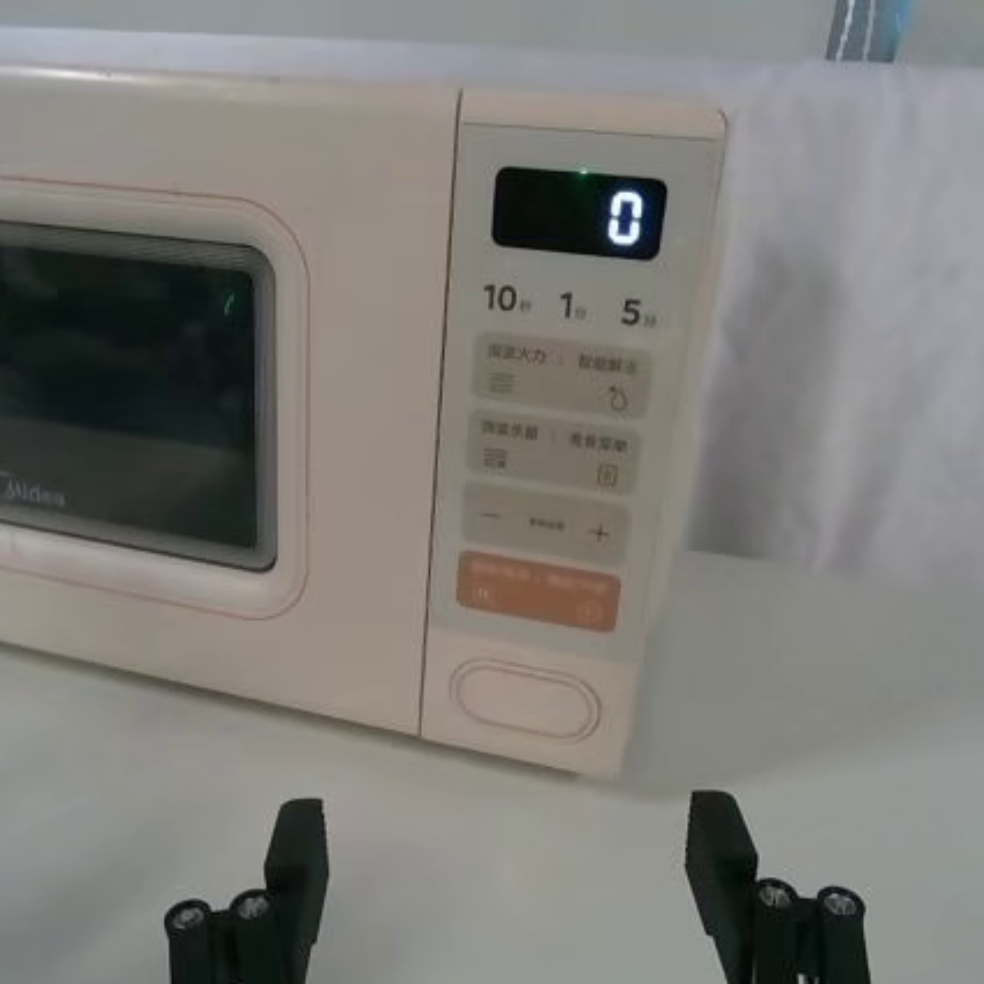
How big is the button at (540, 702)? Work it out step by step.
Physical size: about 5.6 cm
Edge pixels: (453, 684), (598, 714)
Size in the image = sqrt((598 - 453)^2 + (714 - 684)^2) = 148 px
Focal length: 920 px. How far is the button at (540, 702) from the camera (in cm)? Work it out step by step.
Depth = focal length * physical size / size in the image = 920 * 5.6 / 148 = 34.8 cm
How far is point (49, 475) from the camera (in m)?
0.375
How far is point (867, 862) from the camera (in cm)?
34.0
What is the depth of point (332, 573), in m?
0.349
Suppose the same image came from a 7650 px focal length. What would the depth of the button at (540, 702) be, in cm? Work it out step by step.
Depth = focal length * physical size / size in the image = 7650 * 5.6 / 148 = 289.5 cm
